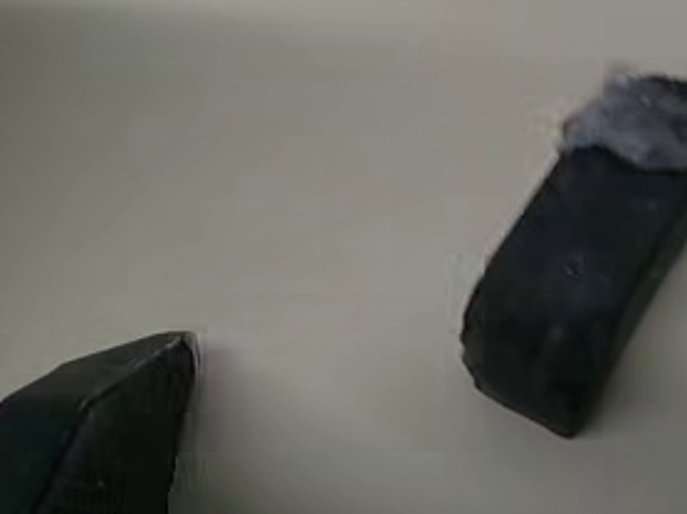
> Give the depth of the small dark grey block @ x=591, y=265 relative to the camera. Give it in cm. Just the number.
9.1
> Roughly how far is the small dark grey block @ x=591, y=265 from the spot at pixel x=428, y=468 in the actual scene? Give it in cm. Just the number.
2.6
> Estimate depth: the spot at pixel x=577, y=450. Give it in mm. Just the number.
96
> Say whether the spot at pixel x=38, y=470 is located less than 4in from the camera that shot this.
yes
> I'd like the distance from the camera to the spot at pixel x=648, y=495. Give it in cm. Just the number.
9.3
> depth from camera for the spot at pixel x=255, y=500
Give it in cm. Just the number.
9.8
